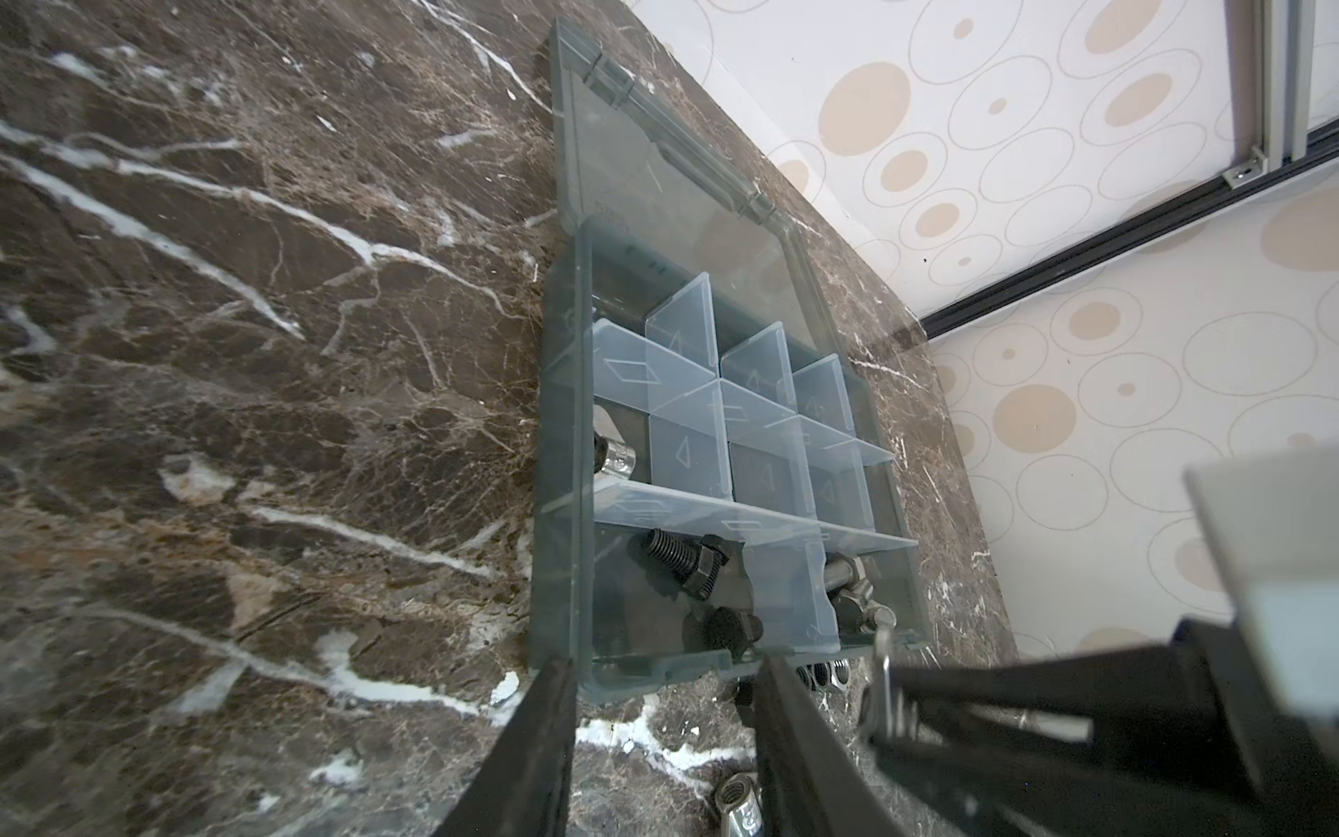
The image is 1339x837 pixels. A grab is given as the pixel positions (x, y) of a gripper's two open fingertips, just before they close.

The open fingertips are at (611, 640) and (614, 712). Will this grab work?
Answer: Yes

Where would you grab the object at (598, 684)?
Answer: [[616, 632], [617, 718]]

